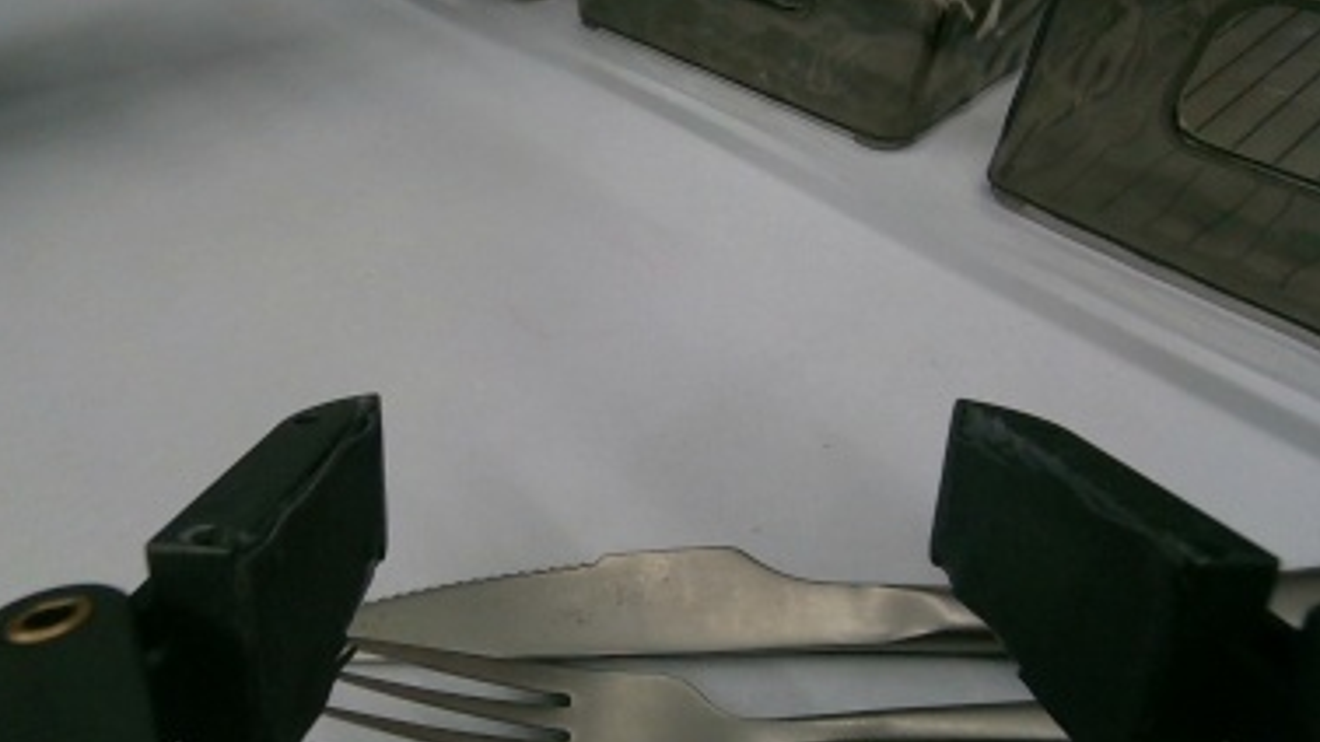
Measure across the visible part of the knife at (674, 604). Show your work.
Actual size ~ 1.9 cm
Edges: (674, 551), (675, 653)
Size in pixels = sqrt((675 - 674)**2 + (653 - 551)**2) = 102 px
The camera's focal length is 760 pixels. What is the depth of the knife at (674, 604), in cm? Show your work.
Distance = focal length * actual size / size in pixels = 760 * 1.9 / 102 = 14.2 cm
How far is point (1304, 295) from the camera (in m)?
0.159
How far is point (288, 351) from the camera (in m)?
0.193
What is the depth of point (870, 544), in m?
0.142
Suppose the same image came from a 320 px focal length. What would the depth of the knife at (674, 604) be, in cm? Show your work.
Distance = focal length * actual size / size in pixels = 320 * 1.9 / 102 = 6.0 cm
